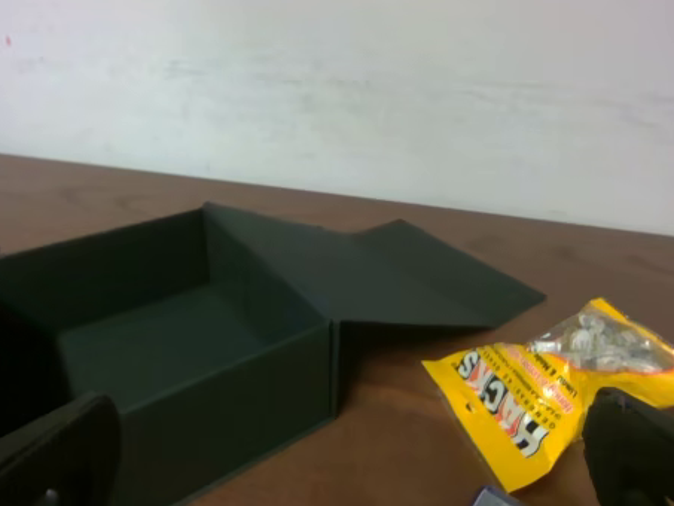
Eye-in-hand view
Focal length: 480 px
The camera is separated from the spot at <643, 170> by 517 millimetres.
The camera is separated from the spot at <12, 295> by 346 millimetres.
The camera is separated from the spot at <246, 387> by 255 millimetres.
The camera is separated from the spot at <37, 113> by 737 millimetres.
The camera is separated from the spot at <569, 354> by 299 millimetres.
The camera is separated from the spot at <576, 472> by 280 millimetres.
